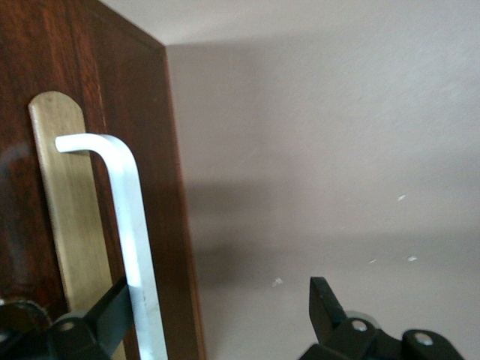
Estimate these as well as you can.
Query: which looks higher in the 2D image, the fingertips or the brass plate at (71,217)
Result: The brass plate at (71,217)
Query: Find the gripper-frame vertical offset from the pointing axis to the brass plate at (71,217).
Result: Up 4.7 centimeters
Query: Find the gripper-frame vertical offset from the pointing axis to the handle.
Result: Up 4.5 centimeters
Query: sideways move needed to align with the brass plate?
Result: Left 7.4 centimeters
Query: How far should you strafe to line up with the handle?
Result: Left 3.9 centimeters
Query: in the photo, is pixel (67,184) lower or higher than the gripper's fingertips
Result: Higher
